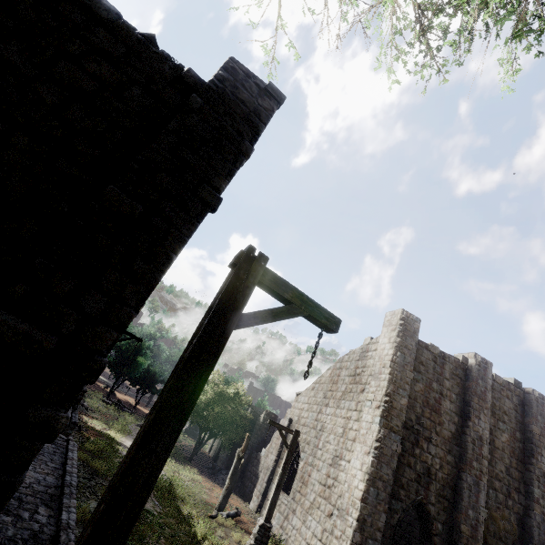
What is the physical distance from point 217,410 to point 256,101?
24.1 metres

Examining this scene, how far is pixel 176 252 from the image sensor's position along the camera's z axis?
4.35m

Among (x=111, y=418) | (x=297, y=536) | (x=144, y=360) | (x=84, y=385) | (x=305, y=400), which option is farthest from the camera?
(x=144, y=360)

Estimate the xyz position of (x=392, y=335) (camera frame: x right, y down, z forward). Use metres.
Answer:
(6.24, 3.30, 15.20)

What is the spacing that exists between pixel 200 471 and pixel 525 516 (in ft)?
66.8

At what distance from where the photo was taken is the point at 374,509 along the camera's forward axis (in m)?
11.6

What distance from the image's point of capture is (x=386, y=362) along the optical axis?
14.5 metres

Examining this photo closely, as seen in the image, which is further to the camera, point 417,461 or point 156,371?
point 156,371

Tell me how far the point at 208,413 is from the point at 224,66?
26.2 m

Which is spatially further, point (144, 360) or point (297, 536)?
point (144, 360)

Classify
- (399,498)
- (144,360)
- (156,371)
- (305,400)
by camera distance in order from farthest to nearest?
1. (156,371)
2. (144,360)
3. (305,400)
4. (399,498)

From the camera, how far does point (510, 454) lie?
598 inches

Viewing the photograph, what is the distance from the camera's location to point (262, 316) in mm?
3182

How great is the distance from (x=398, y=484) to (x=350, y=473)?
2069mm

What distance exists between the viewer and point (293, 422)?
20678 millimetres

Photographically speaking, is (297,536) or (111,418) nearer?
(297,536)

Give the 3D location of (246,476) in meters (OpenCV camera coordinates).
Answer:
(-2.12, 16.24, 22.91)

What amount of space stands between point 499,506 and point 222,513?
13348 mm

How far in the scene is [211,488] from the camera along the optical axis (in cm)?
1934

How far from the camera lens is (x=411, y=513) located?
64.0 feet

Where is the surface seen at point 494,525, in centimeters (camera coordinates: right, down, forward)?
(1033, 1182, 1354)

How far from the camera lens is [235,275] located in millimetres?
3089

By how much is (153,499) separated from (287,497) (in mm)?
8497
